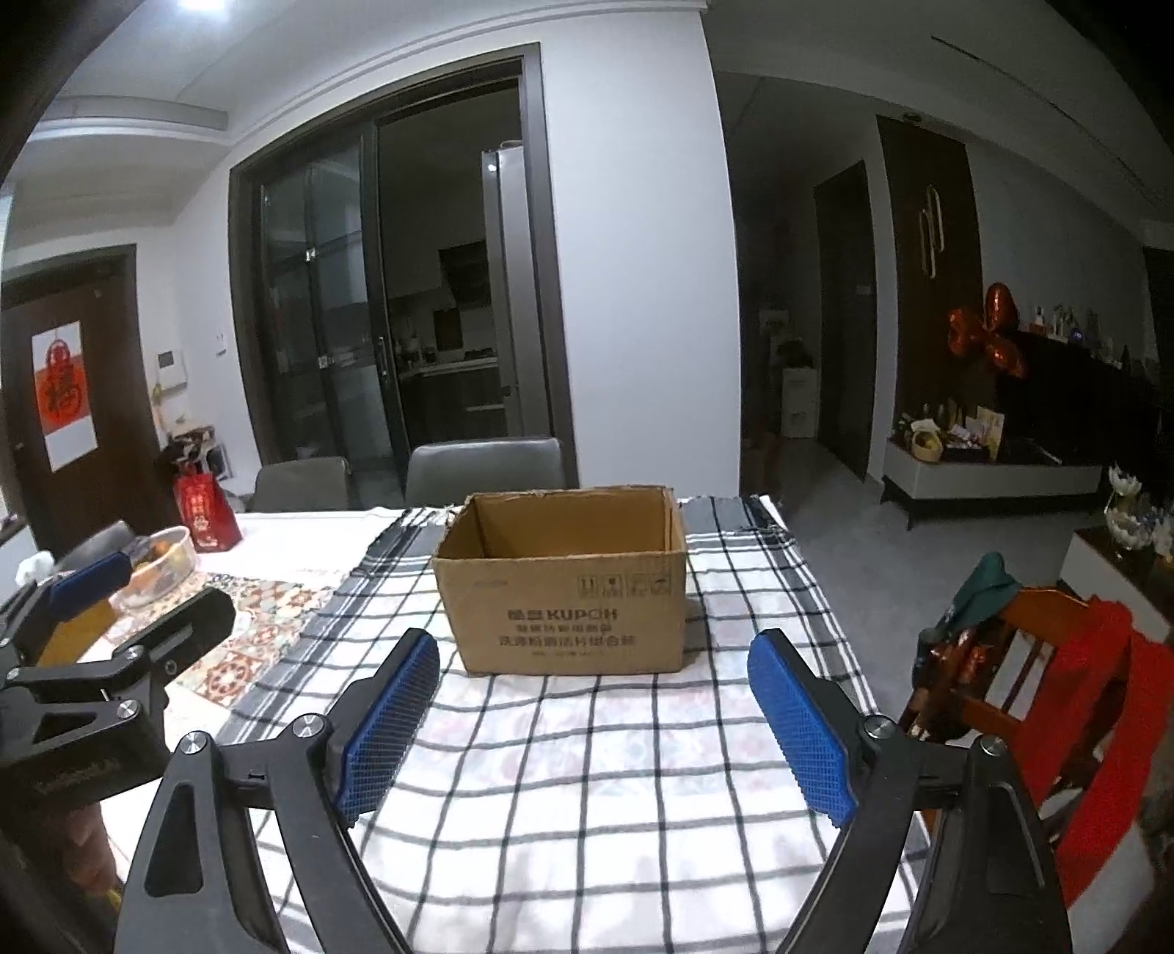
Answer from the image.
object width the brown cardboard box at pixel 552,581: 227 mm
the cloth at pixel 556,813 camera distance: 304 mm
